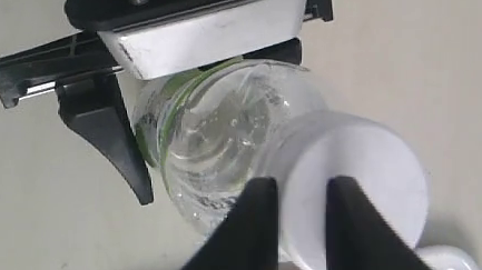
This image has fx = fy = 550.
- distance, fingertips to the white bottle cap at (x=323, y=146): 18 mm.
